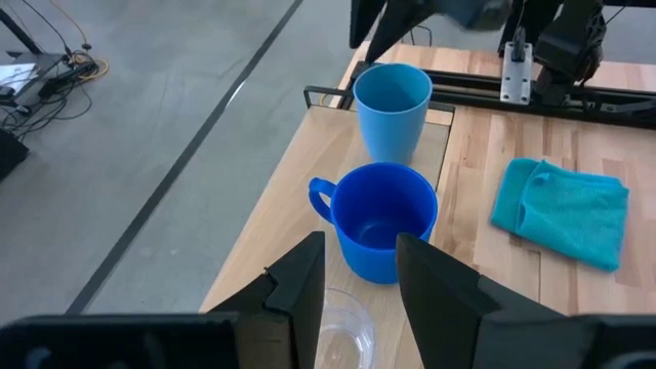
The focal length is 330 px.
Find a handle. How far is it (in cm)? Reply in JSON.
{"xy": [320, 186], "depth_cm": 30.5}
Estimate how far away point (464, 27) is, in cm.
21.6
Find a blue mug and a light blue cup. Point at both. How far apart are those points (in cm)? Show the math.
Blue mug: at (383, 200), depth ≈ 32.2 cm
Light blue cup: at (393, 88), depth ≈ 37.2 cm
Gap across the image ≈ 12.5 cm
Depth gap = 37.2 − 32.2 = 5.0 cm
Distance = √(gap across the image² + depth gap²) = √(12.5² + 5.0²) = 13.5 cm
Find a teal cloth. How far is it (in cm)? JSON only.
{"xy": [559, 206], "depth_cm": 48.9}
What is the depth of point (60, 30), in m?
2.97
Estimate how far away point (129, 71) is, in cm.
251.3
